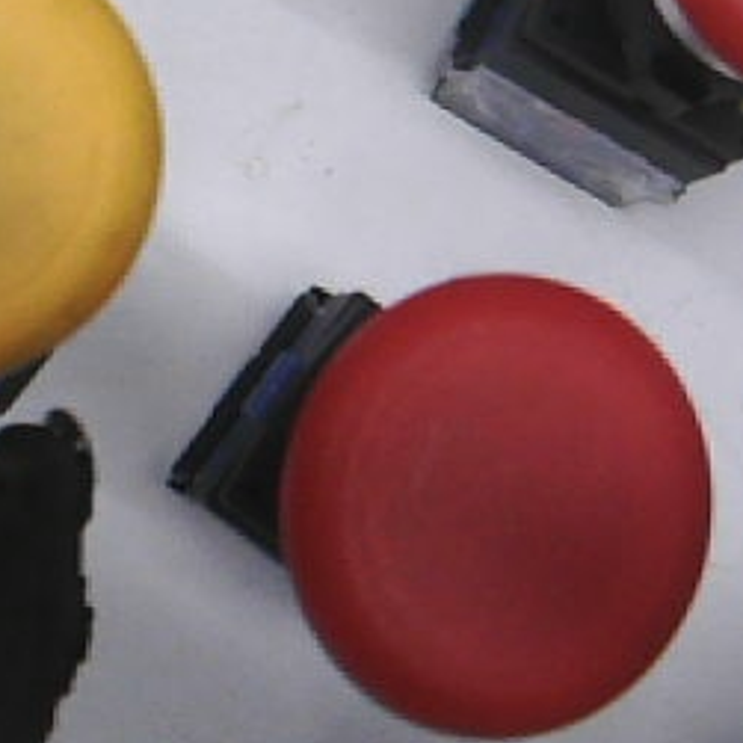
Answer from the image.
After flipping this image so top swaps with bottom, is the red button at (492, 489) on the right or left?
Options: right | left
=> right
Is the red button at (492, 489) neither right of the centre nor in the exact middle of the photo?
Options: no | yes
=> no
